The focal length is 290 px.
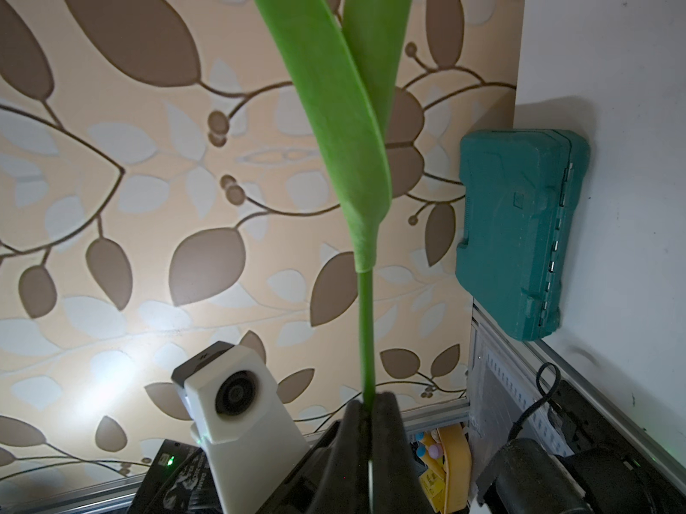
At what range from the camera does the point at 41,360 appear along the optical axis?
19.73 inches

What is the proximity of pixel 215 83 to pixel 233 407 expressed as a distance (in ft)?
1.252

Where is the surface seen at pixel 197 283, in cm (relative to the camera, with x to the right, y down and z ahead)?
(-22.9, 3.8, 48.1)

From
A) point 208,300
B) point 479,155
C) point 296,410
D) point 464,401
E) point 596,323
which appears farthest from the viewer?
point 464,401

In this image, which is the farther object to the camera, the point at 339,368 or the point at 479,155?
the point at 339,368

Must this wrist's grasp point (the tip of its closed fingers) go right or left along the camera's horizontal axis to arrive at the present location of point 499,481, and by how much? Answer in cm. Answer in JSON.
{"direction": "right", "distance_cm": 14.7}

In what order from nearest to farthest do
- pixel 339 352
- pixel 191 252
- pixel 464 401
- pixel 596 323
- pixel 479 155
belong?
pixel 596 323 → pixel 479 155 → pixel 191 252 → pixel 339 352 → pixel 464 401

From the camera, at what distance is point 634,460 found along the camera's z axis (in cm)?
25.7

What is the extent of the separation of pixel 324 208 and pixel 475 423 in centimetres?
56.2

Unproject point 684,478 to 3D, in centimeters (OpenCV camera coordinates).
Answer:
(29.5, 18.0, 22.7)

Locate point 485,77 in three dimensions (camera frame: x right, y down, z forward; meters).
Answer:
(0.216, -0.253, 0.414)

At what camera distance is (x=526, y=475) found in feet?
0.871

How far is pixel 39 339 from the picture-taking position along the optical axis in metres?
0.488

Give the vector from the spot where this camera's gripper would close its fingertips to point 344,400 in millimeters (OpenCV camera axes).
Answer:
(-1, 238, 529)

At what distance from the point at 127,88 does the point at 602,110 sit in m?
0.534

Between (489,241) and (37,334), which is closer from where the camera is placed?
(489,241)

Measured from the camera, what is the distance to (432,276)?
53.5cm

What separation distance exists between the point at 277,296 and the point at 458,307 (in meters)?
0.353

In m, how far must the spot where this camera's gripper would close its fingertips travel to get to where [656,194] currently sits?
0.299

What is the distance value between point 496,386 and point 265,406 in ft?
1.666

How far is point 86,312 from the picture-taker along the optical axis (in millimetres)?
478

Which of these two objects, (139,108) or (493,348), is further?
(493,348)

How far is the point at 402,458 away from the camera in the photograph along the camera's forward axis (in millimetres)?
69

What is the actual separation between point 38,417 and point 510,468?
2.402ft

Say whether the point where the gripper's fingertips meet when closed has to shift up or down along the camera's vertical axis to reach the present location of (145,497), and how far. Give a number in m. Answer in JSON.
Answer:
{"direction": "down", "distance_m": 0.091}

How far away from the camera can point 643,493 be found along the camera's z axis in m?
0.244

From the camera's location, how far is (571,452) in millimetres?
330
